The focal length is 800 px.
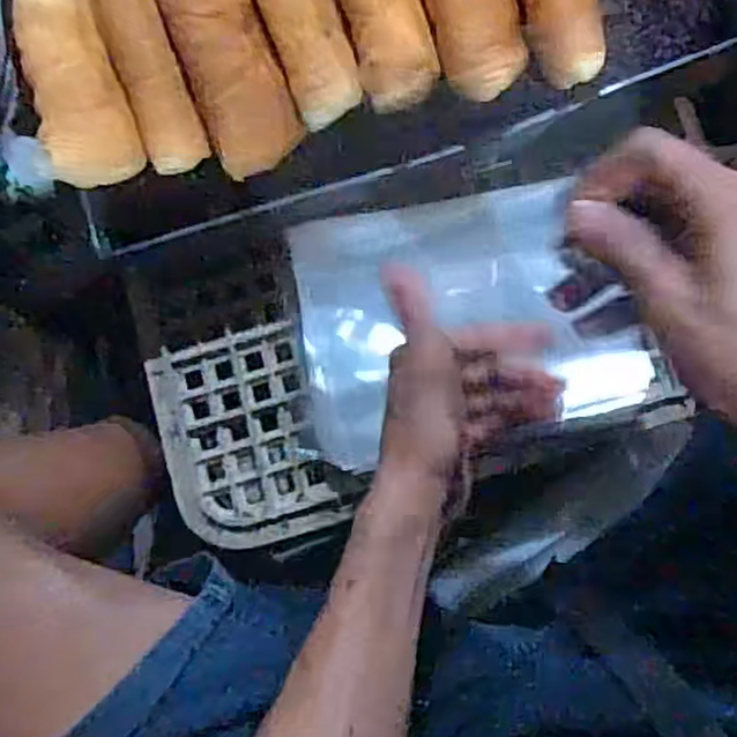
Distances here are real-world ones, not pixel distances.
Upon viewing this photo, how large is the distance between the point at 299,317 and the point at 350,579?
230mm

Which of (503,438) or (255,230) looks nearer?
(503,438)

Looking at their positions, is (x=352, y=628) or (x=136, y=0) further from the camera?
(x=136, y=0)

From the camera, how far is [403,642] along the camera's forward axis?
1.185 ft

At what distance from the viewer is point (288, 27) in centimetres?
47.3

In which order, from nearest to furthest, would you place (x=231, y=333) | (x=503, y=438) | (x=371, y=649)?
1. (x=371, y=649)
2. (x=503, y=438)
3. (x=231, y=333)

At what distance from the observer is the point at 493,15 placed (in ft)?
1.493

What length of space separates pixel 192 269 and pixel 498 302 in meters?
0.208

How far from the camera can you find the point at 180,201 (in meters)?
0.532

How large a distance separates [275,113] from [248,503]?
0.847ft

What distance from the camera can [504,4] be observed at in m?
0.460

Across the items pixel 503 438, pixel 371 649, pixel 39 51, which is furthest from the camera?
pixel 39 51

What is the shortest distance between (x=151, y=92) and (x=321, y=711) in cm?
36.1

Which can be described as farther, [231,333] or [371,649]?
[231,333]

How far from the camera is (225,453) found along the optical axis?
1.855 ft

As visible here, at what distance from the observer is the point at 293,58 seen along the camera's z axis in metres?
0.479

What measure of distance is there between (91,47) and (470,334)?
0.964 ft

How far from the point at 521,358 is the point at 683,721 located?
19.4cm

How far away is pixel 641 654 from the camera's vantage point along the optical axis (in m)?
0.394

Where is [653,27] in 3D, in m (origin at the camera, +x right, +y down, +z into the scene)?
(0.192, -0.229, 0.509)

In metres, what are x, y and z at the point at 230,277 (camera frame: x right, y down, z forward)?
(-0.092, -0.063, 0.555)

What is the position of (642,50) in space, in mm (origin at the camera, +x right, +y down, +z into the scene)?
(183, -212, 506)

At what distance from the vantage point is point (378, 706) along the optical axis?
34.6cm
